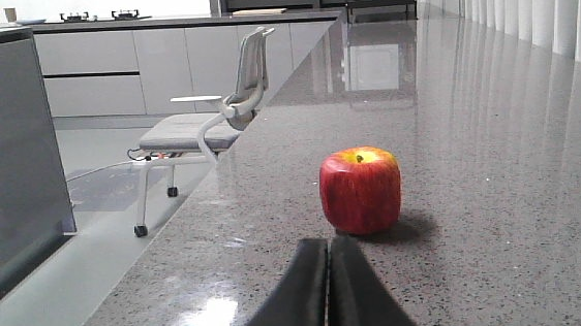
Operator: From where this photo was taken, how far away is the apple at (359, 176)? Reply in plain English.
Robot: Seen from the camera, the apple at (359, 176) lies at a depth of 396 millimeters.
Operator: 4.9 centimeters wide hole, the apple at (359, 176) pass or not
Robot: No
